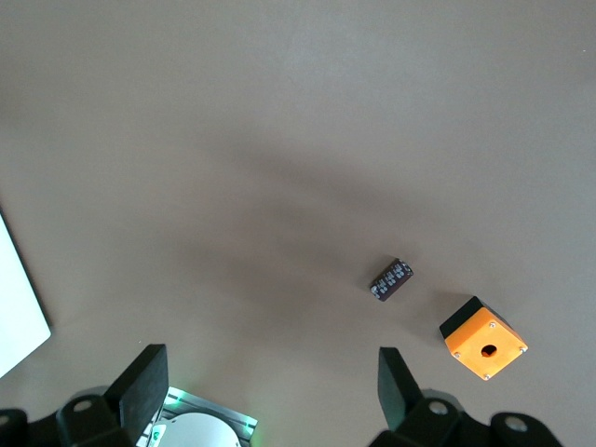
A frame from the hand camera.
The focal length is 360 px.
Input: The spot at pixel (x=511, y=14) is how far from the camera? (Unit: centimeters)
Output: 41.7 centimeters
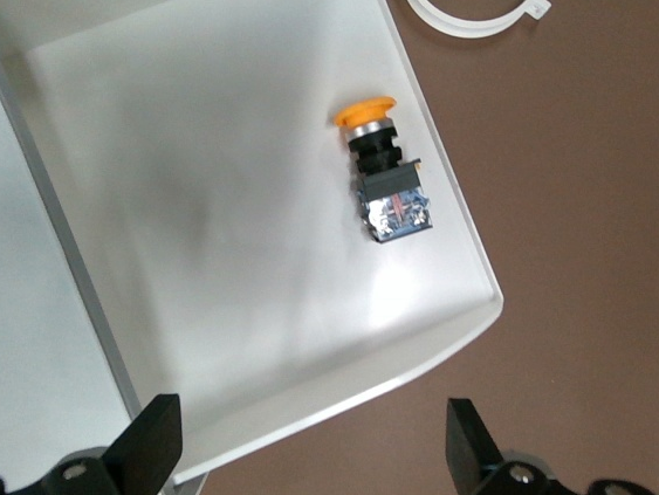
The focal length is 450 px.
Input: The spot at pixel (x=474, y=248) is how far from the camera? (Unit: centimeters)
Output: 29.4 centimeters
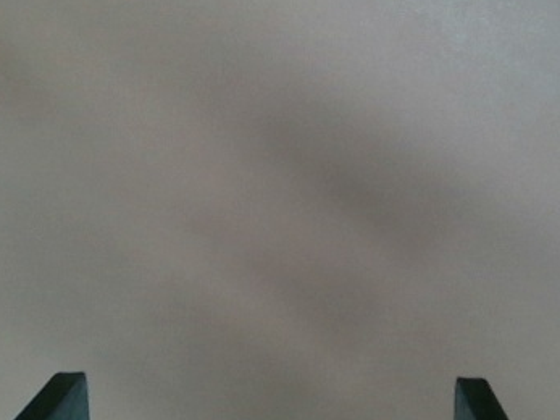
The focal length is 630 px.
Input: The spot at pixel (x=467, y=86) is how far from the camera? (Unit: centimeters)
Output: 44.4 centimeters
